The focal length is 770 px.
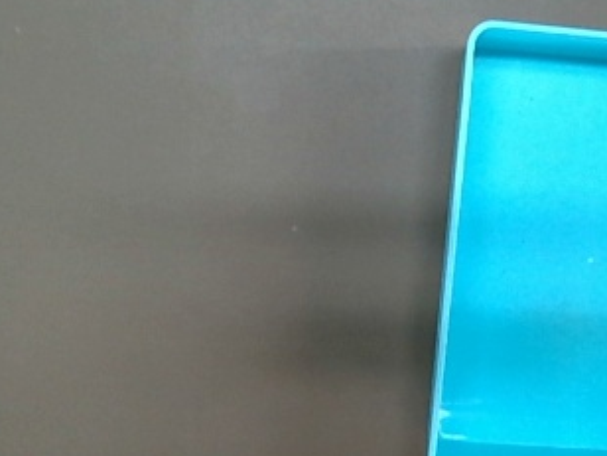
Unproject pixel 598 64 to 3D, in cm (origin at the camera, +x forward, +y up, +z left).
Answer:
(51.8, 11.6, -20.8)

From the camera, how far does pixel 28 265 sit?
0.59 m

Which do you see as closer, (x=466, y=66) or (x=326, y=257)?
(x=466, y=66)

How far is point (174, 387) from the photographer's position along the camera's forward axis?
601 mm

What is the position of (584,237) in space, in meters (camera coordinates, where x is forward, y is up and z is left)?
(0.543, -0.007, -0.208)

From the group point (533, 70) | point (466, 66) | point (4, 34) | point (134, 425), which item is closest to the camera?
point (466, 66)

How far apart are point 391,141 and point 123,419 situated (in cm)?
29.8

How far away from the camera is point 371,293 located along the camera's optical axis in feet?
1.87

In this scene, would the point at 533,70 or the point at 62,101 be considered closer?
the point at 533,70

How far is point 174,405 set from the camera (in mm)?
603

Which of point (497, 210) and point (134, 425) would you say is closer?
point (497, 210)

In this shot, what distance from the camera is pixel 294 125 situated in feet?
1.81

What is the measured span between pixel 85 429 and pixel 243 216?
21.2 centimetres

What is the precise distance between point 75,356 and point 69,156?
0.498 feet

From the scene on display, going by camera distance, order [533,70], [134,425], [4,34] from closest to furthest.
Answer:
[533,70], [4,34], [134,425]

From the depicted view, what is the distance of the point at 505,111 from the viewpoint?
0.53 meters

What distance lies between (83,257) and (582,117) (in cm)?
37.9

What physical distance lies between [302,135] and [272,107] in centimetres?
2.8

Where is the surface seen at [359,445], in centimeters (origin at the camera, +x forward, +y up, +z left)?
(59.6, -17.0, -4.5)

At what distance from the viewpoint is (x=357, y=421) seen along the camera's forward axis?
59.2 cm

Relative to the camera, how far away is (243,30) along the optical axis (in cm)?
54.4

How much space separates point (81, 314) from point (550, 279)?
1.157 ft

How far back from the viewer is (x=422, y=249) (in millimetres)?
561
